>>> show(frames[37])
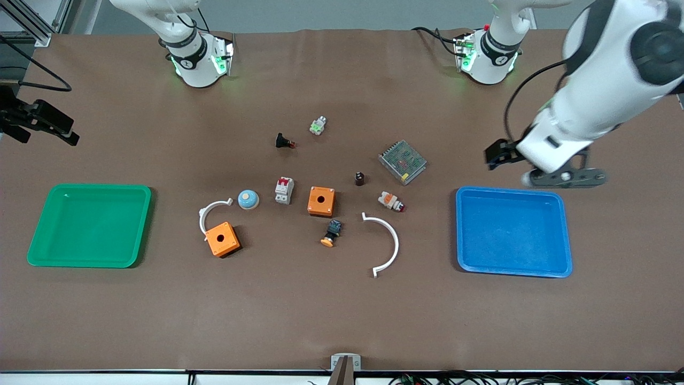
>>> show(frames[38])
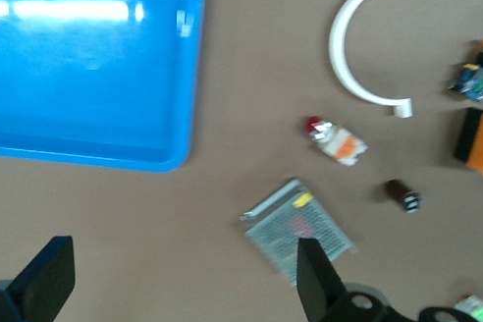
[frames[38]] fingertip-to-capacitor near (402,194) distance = 17.0 in
